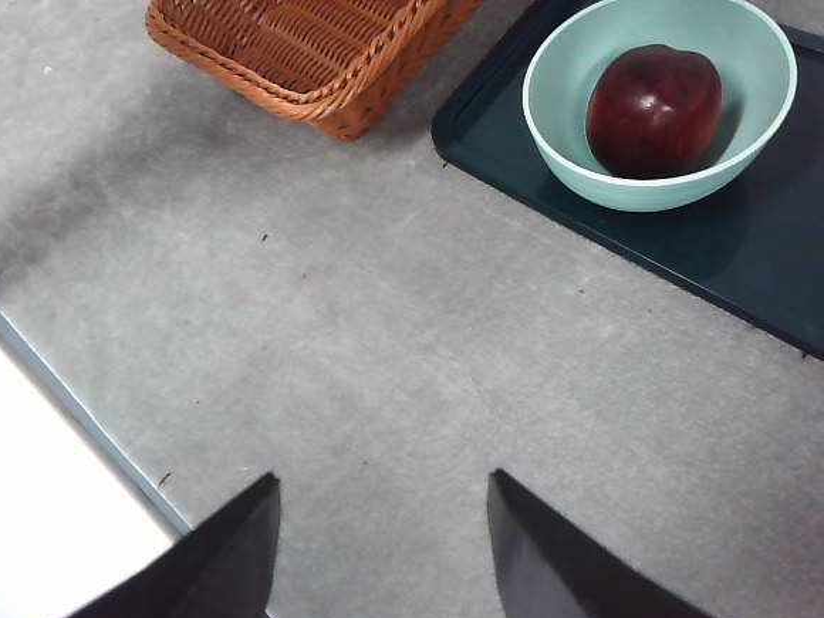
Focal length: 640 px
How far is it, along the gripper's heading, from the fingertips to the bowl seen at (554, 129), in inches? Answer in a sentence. Moving straight along its axis, the tool tip reaches the level of the bowl seen at (554, 129) after 10.1 in.
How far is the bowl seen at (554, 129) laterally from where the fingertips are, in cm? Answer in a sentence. Measured sideways from the fingers, the position of the bowl seen at (554, 129) is 9.2 cm right.
